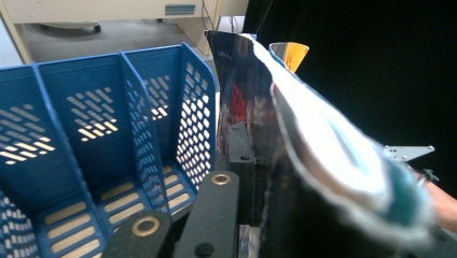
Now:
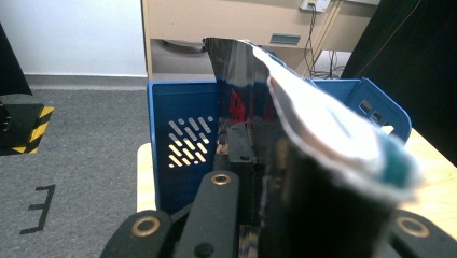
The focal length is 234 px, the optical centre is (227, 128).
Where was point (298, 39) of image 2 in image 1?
[193, 7]
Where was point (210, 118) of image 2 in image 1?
[29, 107]
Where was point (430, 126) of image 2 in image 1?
[316, 73]
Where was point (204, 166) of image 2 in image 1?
[56, 154]
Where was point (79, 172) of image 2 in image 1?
out of view
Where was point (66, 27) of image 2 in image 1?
out of view
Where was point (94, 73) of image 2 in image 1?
out of view
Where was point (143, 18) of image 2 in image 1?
out of view
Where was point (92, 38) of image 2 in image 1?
out of view
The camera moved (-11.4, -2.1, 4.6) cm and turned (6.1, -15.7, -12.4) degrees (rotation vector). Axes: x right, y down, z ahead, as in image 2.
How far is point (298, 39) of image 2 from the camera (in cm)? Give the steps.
In image 1: (193, 7)
Lens distortion: small
Corrected for the turn = (193, 7) rotated by (-6.1, 15.7, 12.4) degrees = (280, 38)
Parallax in x = 280 − 298 = -18 px
Pixels from centre = 280 − 227 = 53 px
Depth = (focal length × move right − pixels from centre × move ahead) ÷ parallax = (234 × (-11.4) − 53 × 4.6) ÷ (-18) = (-2667.6 − 243.8) ÷ (-18) = -2911.4 ÷ (-18) = 161.7 cm
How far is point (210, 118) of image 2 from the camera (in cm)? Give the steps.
In image 1: (29, 107)
Lens distortion: small
Corrected for the turn = (29, 107) rotated by (-6.1, 15.7, 12.4) degrees = (126, 104)
Parallax in x = 126 − 210 = -84 px
Pixels from centre = 126 − 227 = -101 px
Depth = (focal length × move right − pixels from centre × move ahead) ÷ parallax = (234 × (-11.4) − (-101) × 4.6) ÷ (-84) = (-2667.6 − (-464.6)) ÷ (-84) = -2203 ÷ (-84) = 26.2 cm
